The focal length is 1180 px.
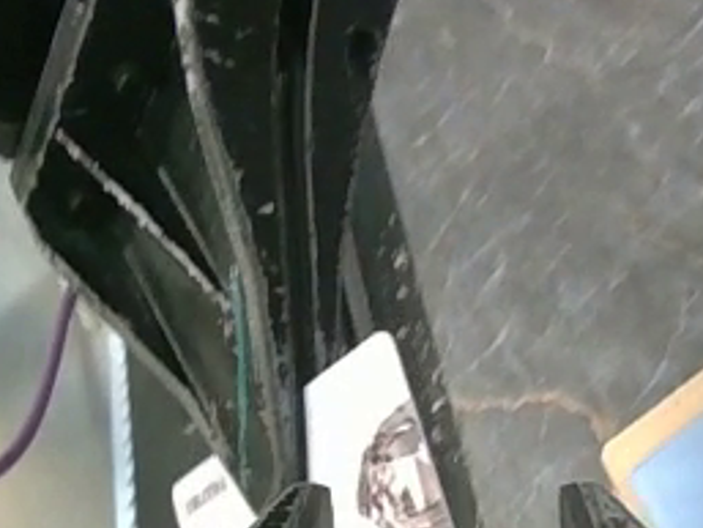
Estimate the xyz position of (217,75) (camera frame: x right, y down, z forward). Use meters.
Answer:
(-0.021, -0.030, 0.196)

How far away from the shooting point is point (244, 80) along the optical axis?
199 mm

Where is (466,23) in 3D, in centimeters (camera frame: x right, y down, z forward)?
(4.9, -9.9, 49.6)

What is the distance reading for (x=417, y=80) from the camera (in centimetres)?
50.0

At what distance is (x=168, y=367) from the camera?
0.222 meters

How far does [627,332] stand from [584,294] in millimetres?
24

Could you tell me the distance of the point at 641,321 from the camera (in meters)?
0.363

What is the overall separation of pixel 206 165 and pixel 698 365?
195 millimetres

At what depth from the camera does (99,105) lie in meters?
0.222

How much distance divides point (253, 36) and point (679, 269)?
0.672ft

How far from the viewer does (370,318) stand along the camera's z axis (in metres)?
0.452

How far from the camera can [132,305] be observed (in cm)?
22.9

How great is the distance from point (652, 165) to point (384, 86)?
0.156 meters

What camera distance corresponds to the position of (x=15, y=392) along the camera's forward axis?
1.947 feet

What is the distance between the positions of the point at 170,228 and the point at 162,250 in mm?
10

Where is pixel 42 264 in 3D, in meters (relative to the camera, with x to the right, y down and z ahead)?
(-0.160, 0.001, 0.640)

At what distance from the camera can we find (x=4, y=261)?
0.670 meters
